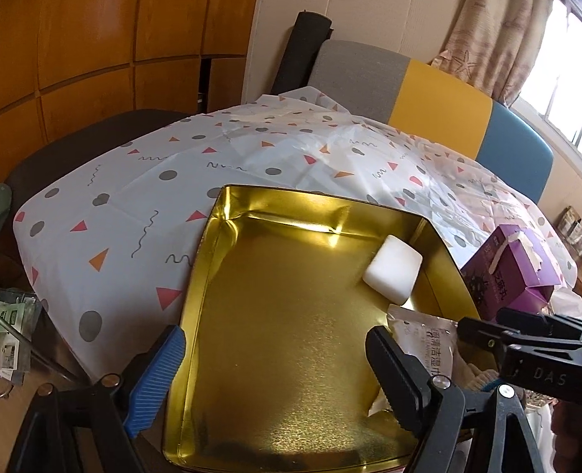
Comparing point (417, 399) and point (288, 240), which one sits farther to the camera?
point (288, 240)

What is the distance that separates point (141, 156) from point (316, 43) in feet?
3.193

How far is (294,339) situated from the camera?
0.697ft

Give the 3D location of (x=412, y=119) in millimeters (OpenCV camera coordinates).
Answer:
(475, -460, 850)

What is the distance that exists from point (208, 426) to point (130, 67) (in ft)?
3.491

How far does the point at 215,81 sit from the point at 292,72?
1.316 ft

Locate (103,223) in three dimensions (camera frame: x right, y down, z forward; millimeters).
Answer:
(-247, -23, 274)

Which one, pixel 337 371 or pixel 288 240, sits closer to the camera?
pixel 337 371

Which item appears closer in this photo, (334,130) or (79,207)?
(79,207)

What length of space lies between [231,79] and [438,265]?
1407 millimetres

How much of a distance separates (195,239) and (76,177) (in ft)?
1.021

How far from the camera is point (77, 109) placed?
1.788 ft

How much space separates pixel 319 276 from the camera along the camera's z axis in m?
0.273

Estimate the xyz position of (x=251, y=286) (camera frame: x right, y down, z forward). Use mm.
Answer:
(-39, 49, 247)

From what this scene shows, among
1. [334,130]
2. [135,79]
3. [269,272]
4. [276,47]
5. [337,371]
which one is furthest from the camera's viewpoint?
[276,47]

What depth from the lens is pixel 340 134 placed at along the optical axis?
0.569 m

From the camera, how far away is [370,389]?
0.610 feet

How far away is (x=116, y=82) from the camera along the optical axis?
25.12 inches

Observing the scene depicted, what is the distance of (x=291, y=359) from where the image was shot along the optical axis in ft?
0.648

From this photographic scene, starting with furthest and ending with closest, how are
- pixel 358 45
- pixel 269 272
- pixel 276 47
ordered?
pixel 276 47, pixel 358 45, pixel 269 272

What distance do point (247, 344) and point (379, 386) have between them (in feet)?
0.406

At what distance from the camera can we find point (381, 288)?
0.850ft

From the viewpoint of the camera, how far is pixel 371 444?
5.78 inches
